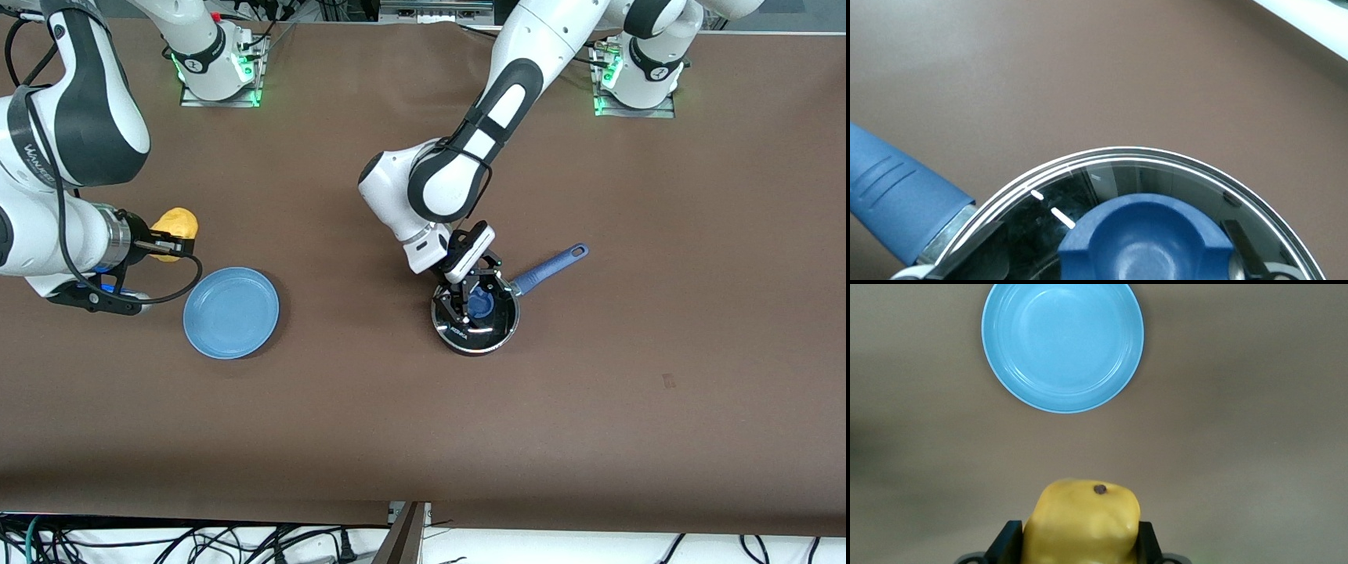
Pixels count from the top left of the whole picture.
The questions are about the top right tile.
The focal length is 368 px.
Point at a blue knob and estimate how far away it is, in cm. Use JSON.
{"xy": [1147, 255], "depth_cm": 12.7}
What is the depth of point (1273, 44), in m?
0.461
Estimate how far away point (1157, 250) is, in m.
0.128
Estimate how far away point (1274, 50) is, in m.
0.452
